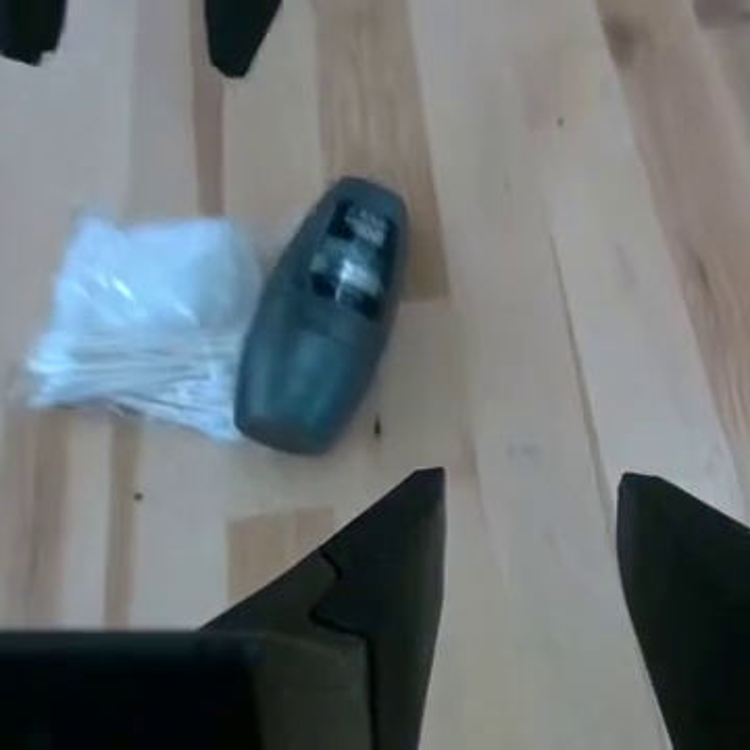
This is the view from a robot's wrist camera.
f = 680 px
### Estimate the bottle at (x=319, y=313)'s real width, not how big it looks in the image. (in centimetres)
4.4 centimetres

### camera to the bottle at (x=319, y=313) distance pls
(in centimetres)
21.7 centimetres

